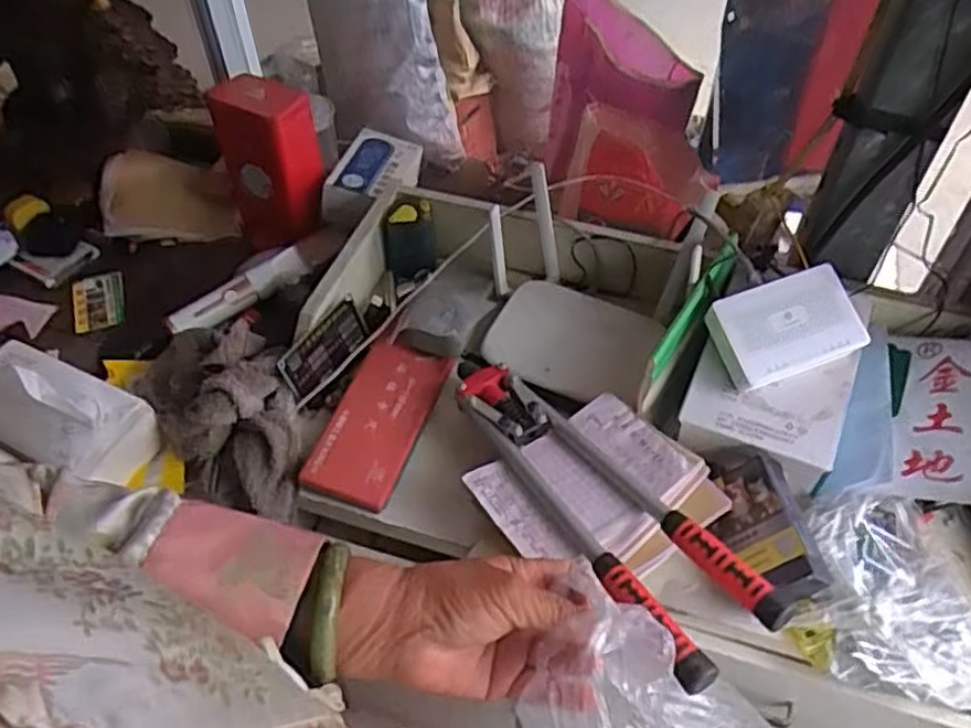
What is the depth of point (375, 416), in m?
0.767
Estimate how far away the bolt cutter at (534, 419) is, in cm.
68.0
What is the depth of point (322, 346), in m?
0.793
